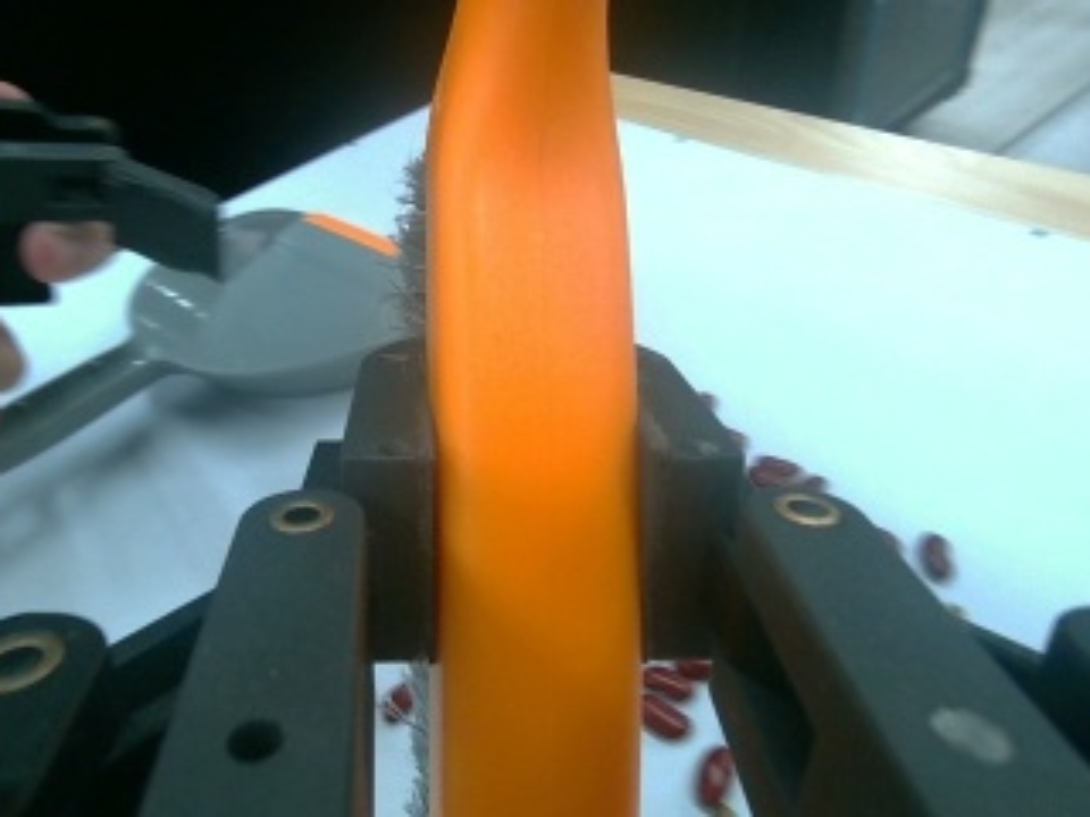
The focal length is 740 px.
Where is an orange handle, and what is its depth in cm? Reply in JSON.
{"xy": [529, 423], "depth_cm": 7.4}
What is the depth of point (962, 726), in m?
0.047
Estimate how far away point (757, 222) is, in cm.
37.9
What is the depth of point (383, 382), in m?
0.093
